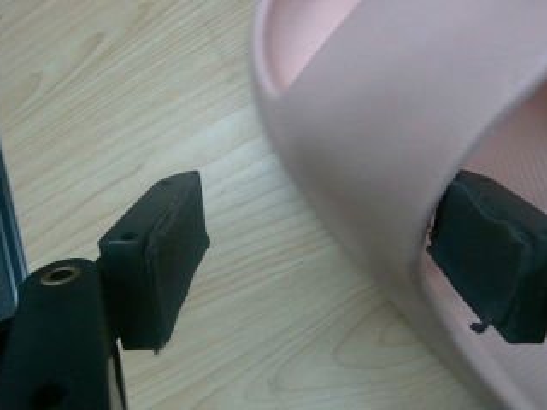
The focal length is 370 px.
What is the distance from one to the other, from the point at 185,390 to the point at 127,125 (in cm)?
14.4

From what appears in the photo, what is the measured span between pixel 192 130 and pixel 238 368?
121 millimetres

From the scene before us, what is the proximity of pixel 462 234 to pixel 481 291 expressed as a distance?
0.014m

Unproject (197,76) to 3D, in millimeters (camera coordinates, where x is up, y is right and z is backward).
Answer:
(71, -41, -205)

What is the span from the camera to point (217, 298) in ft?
0.590

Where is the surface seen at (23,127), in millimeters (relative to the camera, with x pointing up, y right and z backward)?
(49, -156, -238)

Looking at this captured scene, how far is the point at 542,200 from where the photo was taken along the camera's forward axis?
0.138 metres

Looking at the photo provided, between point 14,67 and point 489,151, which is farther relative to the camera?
point 14,67

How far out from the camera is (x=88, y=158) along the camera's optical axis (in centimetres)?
21.8

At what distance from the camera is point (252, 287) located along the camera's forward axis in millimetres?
175

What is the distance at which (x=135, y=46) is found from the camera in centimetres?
22.2

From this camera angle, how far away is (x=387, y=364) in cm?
15.2

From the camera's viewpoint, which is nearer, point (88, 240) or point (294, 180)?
point (294, 180)

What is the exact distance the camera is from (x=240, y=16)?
20.3cm

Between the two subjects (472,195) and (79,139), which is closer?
(472,195)

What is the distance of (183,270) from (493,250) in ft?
0.235

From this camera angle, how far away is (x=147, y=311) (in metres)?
0.078

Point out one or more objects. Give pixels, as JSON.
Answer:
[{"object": "strap wall", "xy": [376, 128]}]
